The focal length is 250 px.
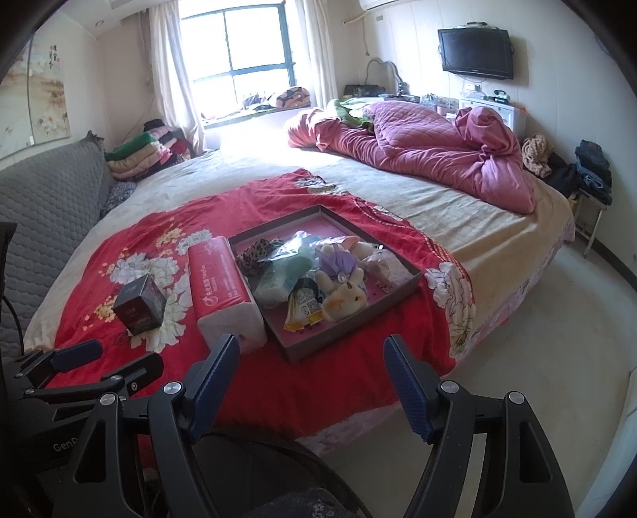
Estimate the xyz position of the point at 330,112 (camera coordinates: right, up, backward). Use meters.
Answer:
(0.089, 0.853, -1.112)

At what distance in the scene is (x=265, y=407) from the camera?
266mm

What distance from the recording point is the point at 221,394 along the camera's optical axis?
9.3 centimetres

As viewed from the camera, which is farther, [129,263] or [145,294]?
[129,263]

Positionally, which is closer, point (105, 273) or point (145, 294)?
point (145, 294)

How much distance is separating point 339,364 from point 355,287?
97 mm

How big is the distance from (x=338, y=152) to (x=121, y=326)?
41.69 inches

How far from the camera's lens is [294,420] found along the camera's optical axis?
0.877ft

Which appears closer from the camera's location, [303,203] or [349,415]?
[349,415]

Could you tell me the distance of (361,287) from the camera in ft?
1.078

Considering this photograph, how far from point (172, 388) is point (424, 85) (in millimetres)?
3089

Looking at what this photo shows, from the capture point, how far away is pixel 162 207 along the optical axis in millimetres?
842

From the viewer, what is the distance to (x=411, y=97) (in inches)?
82.52

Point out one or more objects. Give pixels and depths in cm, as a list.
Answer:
- crumpled pink quilt (418, 148): 74.6 cm
- leopard-print cloth (251, 257): 32.9 cm
- red flowered blanket (319, 379): 27.9 cm
- shallow grey tray (358, 317): 30.7 cm
- red tissue pack (223, 283): 29.5 cm
- dark box (141, 305): 34.1 cm

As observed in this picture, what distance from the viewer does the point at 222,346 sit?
0.108 metres

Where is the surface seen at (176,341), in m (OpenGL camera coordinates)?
(-0.214, -0.106, -0.332)

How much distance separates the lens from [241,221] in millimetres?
607

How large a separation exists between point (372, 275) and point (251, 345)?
0.631 feet
